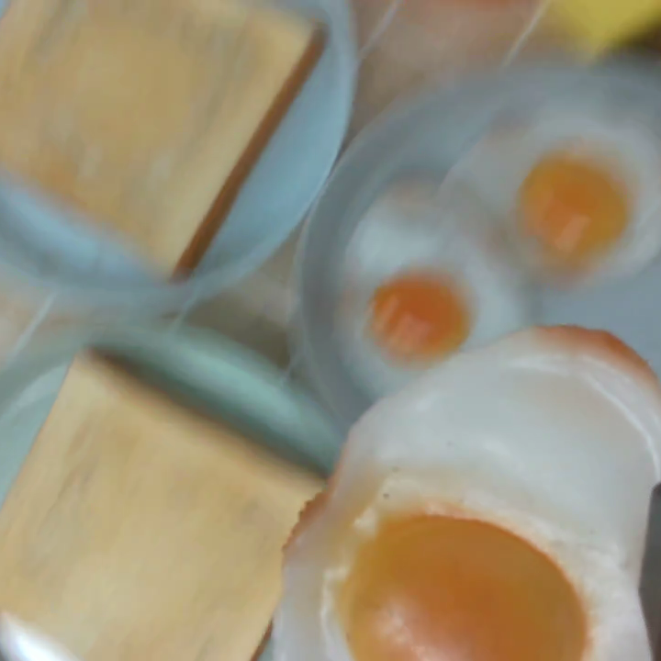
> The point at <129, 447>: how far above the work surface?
approx. 0.020 meters
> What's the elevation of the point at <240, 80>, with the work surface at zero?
approx. 0.018 meters
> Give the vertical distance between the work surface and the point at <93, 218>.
approx. 0.018 meters
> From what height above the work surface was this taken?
approx. 0.312 meters
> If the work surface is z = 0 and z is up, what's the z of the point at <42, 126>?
approx. 0.017 meters
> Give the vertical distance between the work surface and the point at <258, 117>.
approx. 0.017 meters
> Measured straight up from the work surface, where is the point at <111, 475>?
approx. 0.019 meters
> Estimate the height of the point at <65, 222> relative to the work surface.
approx. 0.000 meters
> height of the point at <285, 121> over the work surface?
approx. 0.000 meters
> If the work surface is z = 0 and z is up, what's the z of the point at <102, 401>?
approx. 0.020 meters
